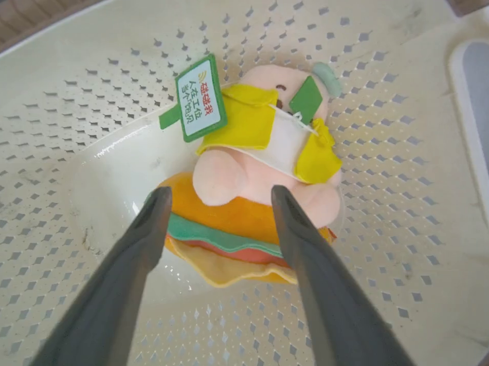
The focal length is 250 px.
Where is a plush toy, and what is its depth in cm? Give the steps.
Position in the image: (269, 150)
Opposite edges: (249, 70), (252, 278)
Size in the image = √((252 − 249)² + (278 − 70)²) = 208 px
True size ≈ 14.7 cm
Distance from the camera = focal length × true size / size in the image = 250 × 14.7 / 208 = 17.7 cm
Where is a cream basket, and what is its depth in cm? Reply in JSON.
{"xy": [4, 221], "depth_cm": 17.9}
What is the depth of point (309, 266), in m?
0.068
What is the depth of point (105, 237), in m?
0.266
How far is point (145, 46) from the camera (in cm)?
12.9
